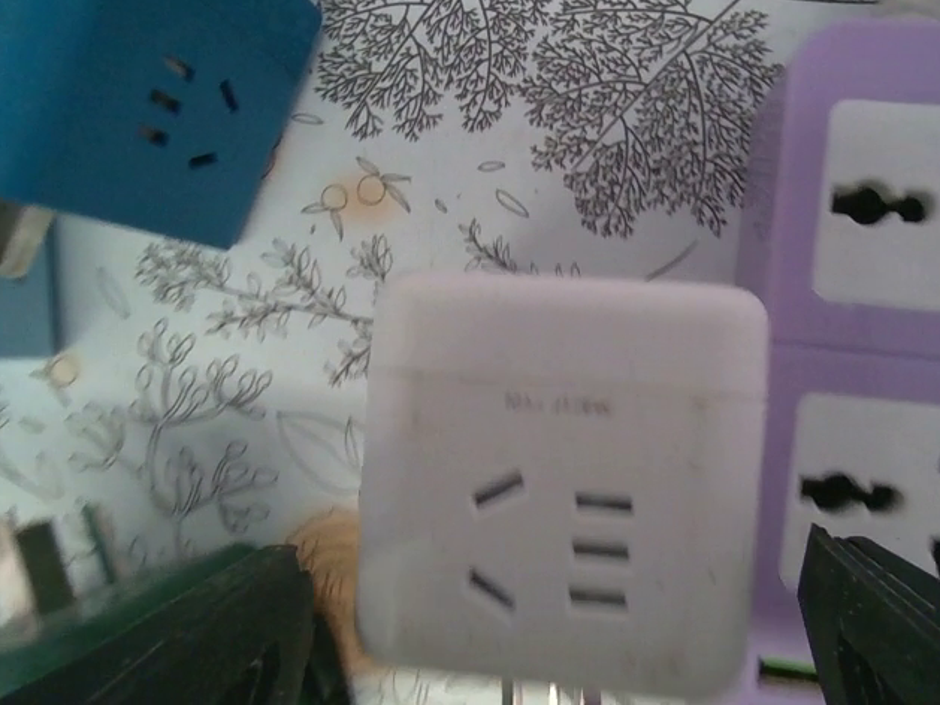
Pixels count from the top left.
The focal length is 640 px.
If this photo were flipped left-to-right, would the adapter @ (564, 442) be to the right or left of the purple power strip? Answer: right
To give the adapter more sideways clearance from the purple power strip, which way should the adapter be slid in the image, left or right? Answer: left
